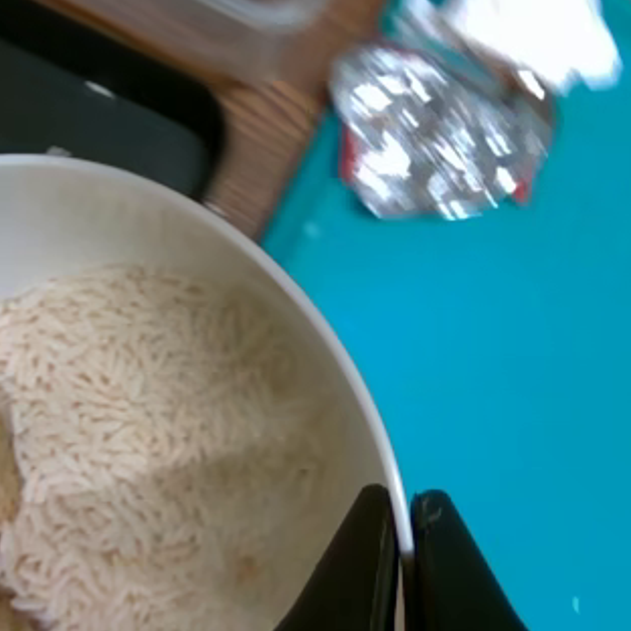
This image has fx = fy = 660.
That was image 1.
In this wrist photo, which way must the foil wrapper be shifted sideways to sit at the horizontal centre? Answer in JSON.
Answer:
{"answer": "left"}
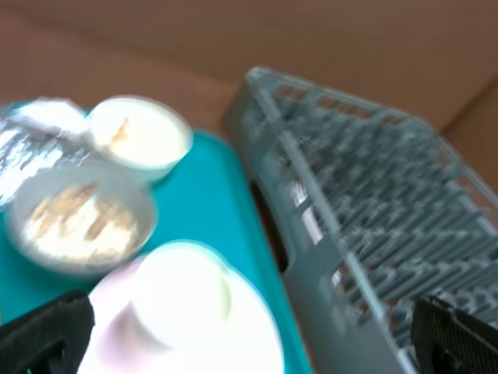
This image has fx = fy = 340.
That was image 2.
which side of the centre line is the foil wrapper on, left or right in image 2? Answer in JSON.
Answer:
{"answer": "left"}
